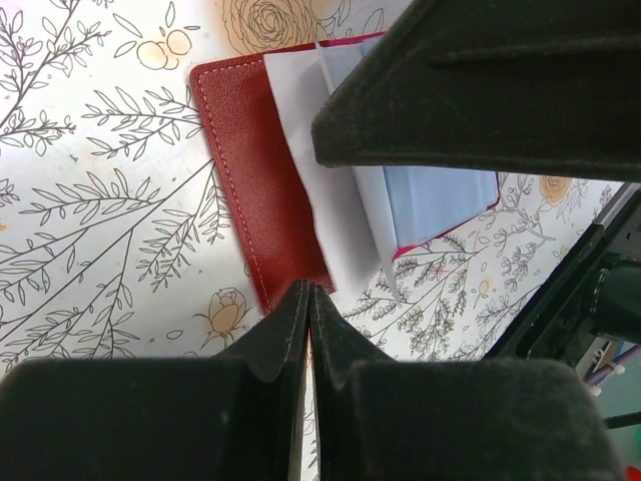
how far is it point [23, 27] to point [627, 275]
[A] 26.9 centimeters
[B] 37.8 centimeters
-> B
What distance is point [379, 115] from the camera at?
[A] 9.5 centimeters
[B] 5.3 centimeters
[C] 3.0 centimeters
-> A
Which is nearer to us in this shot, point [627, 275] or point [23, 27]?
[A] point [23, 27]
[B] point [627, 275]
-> A
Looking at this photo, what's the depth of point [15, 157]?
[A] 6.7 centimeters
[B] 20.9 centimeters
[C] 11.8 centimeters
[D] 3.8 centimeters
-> C
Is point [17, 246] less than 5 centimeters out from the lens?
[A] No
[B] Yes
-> A
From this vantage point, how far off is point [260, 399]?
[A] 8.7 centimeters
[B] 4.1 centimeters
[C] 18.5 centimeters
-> B
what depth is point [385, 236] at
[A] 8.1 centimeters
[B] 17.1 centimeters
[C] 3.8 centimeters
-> B
